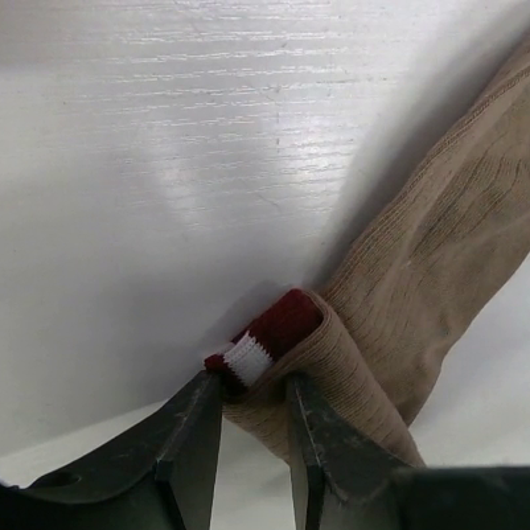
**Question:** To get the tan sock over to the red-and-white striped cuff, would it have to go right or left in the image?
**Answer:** Left.

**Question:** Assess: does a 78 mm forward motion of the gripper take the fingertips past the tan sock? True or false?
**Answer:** True.

